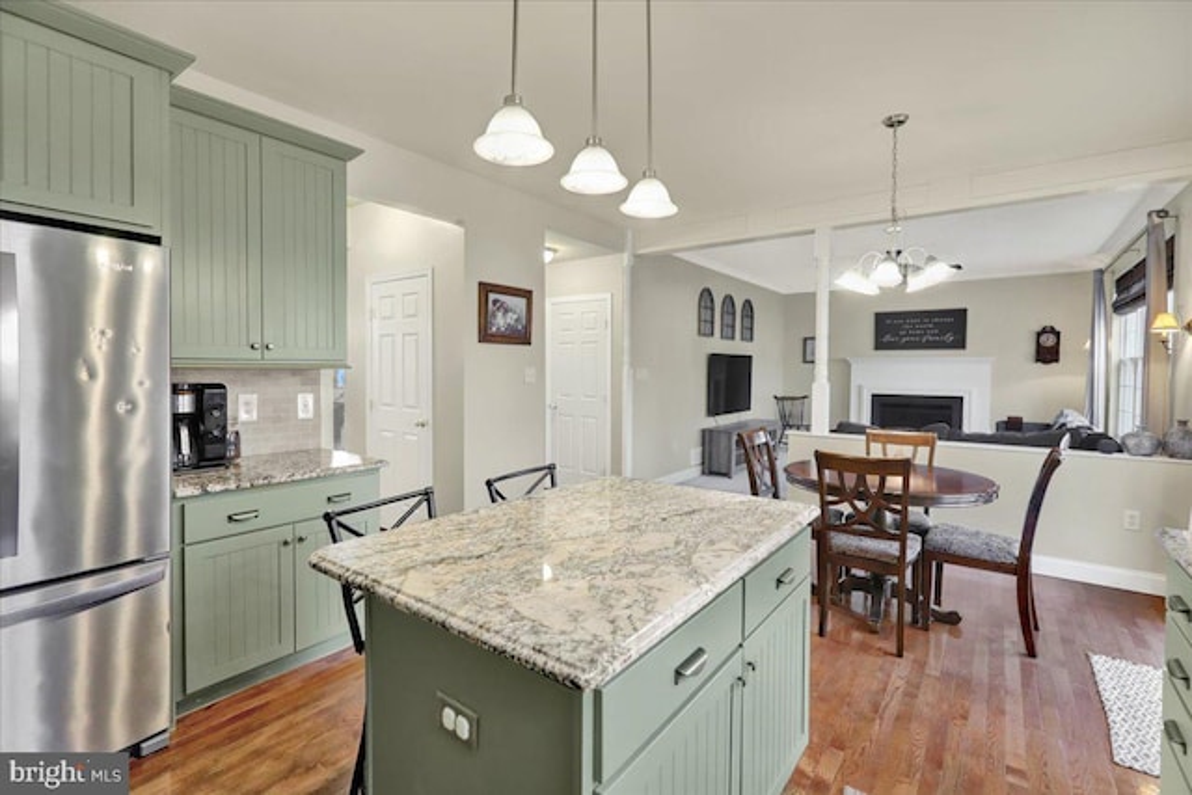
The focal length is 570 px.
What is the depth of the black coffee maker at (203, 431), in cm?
235.7
